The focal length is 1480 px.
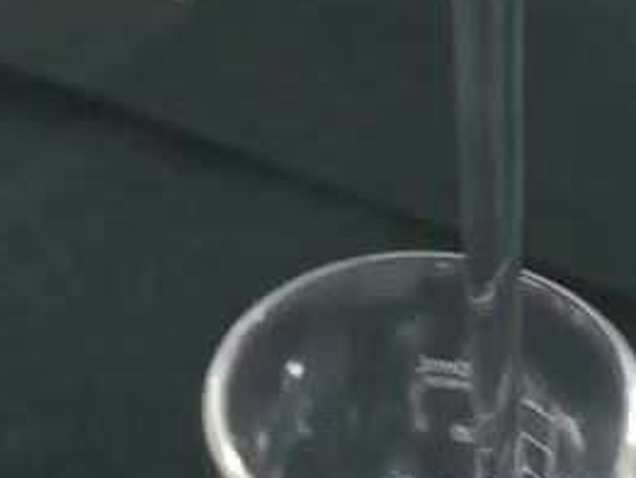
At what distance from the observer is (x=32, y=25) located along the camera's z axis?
49.9cm

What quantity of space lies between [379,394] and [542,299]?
36 mm

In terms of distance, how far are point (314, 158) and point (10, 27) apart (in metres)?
0.129

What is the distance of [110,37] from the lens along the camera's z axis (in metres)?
0.492

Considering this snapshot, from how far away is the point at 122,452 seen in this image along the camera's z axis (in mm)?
352

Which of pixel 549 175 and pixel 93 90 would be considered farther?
pixel 93 90

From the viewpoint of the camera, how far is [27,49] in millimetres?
487

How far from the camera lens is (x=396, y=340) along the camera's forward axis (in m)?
0.256

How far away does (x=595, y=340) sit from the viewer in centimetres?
23.6

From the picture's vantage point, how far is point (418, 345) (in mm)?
257

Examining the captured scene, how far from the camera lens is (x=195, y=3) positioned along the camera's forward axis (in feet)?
1.663

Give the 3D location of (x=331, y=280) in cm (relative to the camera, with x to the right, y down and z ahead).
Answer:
(0.2, 0.7, 24.7)

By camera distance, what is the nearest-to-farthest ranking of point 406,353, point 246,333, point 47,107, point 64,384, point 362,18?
point 246,333
point 406,353
point 64,384
point 47,107
point 362,18

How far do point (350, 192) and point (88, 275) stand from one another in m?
0.079

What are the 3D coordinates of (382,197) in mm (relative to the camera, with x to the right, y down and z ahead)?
(18, -12, 424)

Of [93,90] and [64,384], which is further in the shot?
[93,90]

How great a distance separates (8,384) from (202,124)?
0.117 m

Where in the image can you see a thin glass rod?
(491, 156)
